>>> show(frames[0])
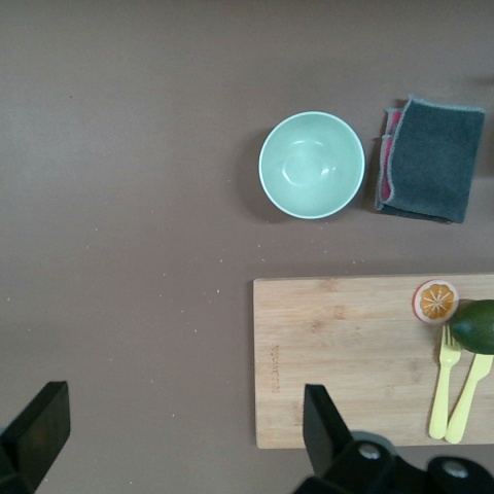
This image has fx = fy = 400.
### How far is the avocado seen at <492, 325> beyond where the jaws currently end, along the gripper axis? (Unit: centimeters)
Still 28.3 cm.

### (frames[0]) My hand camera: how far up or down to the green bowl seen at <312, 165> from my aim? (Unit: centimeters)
Moving 12.4 cm up aligns it.

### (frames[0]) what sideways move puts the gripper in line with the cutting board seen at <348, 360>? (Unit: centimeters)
Something like 18.9 cm to the right.

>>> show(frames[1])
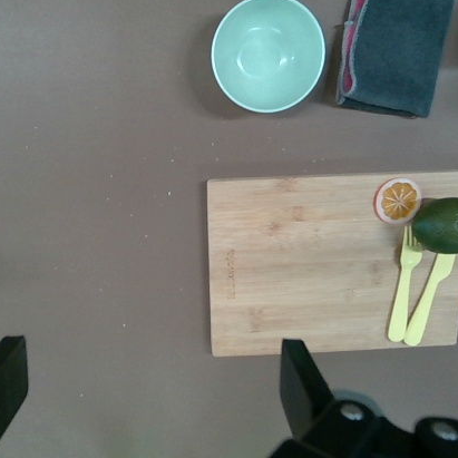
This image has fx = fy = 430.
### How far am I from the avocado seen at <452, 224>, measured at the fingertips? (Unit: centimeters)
The avocado seen at <452, 224> is 44.1 cm away.

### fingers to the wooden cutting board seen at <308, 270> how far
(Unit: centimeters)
Roughly 41.9 cm.

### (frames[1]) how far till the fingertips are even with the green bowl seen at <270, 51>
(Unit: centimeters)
Something like 34.7 cm.

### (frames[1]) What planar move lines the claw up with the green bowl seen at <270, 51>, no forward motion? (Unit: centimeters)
The move is 10.9 cm to the right and 18.1 cm up.

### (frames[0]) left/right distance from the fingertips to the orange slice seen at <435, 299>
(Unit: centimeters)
Should be 29.5 cm to the right.

